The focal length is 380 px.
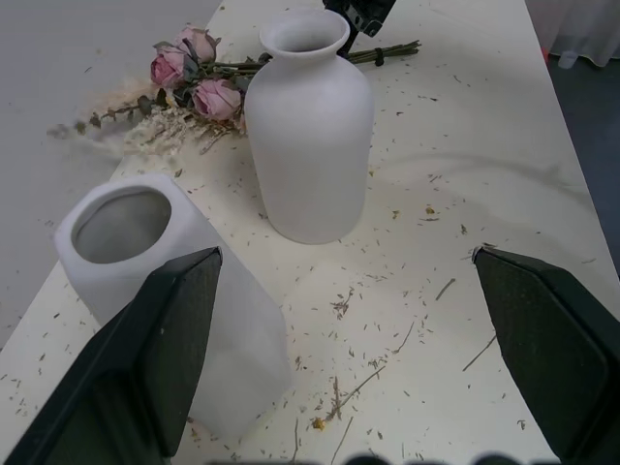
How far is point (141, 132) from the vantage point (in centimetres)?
36.7

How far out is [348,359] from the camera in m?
0.23

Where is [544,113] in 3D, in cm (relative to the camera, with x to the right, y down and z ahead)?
(21.3, -11.1, 34.2)

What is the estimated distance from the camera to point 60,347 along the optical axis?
9.63 inches

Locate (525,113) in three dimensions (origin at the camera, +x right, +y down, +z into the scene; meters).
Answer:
(0.196, -0.111, 0.344)

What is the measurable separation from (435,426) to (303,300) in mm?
105

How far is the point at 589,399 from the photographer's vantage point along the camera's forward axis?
6.3 centimetres

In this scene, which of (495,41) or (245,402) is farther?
(495,41)

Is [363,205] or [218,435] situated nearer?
[218,435]

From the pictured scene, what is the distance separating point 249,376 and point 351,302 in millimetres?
95

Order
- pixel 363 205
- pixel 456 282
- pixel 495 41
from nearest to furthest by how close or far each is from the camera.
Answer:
pixel 456 282 → pixel 363 205 → pixel 495 41

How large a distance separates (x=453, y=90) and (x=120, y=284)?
364mm

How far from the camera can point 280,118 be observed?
0.639 ft

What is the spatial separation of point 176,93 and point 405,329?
0.28 metres

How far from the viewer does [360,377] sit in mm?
220

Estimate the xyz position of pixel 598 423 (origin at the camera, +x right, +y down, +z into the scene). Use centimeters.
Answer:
(4.8, 3.1, 6.2)

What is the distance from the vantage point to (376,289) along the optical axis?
253 millimetres

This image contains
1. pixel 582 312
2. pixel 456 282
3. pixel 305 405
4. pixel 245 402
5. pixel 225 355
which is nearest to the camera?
pixel 582 312

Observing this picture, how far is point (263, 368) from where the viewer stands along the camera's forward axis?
7.05 inches

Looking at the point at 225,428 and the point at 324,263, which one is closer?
the point at 225,428

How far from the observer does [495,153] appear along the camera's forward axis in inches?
12.46

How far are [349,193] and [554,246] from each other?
0.15m

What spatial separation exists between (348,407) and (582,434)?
0.16m
